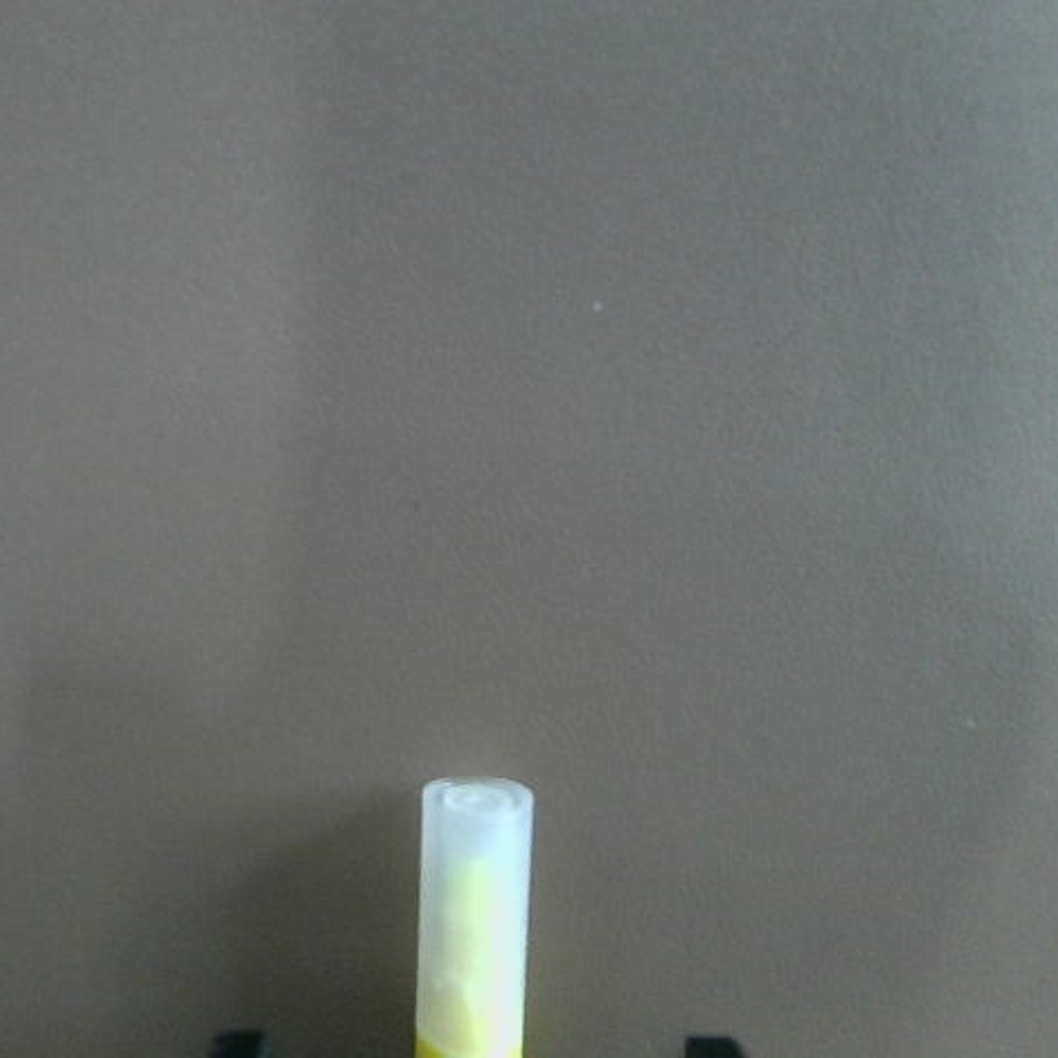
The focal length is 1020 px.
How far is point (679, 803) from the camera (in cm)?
15.2
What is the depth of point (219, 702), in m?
0.149
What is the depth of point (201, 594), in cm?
14.8
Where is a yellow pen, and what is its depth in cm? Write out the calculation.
Pixel: (474, 869)
Edges: (419, 916), (525, 920)
Size in the image = √((525 − 419)² + (920 − 916)²) = 106 px
Physical size ≈ 1.5 cm
Depth = focal length × physical size / size in the image = 1020 × 1.5 / 106 = 14.4 cm
